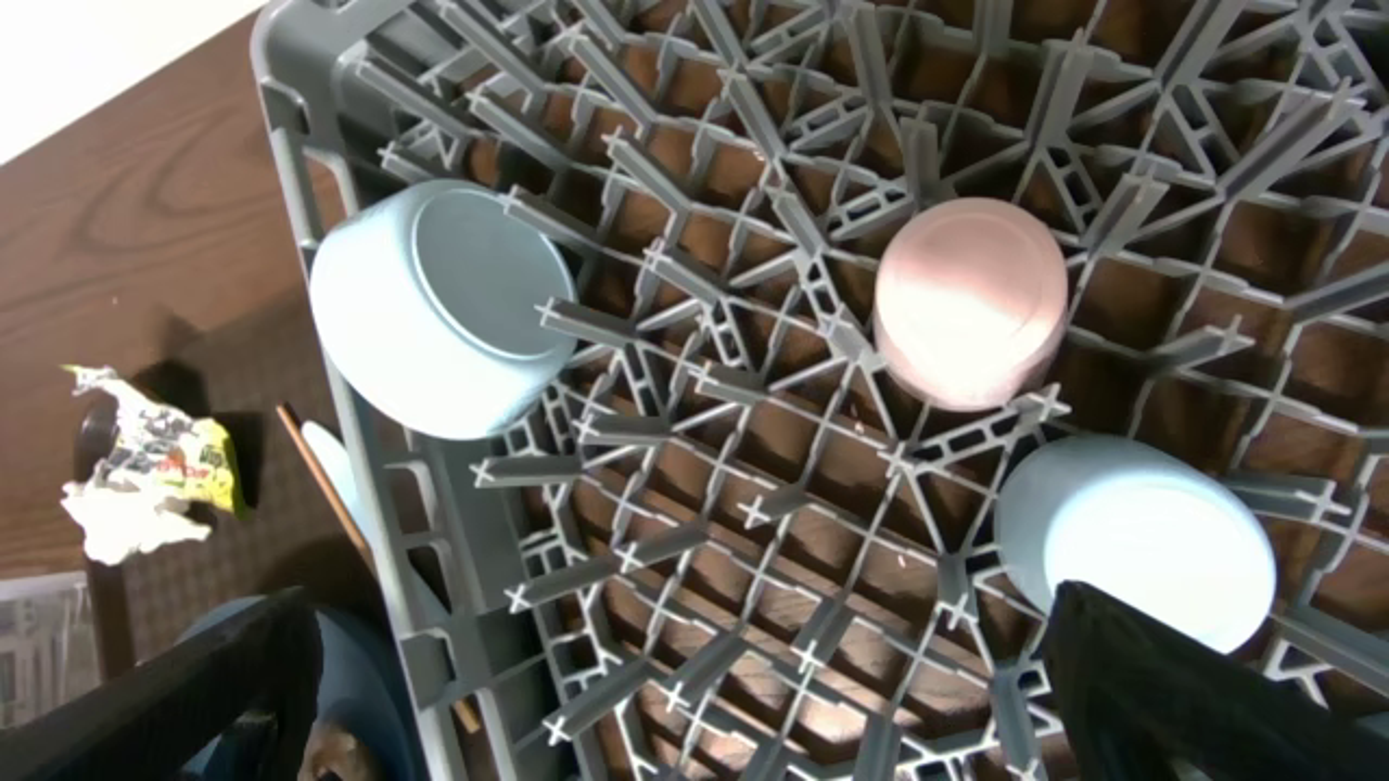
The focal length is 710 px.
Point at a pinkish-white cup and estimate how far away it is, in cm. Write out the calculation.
Location: (971, 272)
Edges: (875, 303), (1064, 303)
Size in pixels = 1064 - 875 = 189 px
Real size ≈ 5.6 cm
Distance from the camera = focal length × real size / size in pixels = 710 × 5.6 / 189 = 21.0 cm
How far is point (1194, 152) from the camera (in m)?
0.279
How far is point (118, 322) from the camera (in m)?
0.522
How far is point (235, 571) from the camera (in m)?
0.457
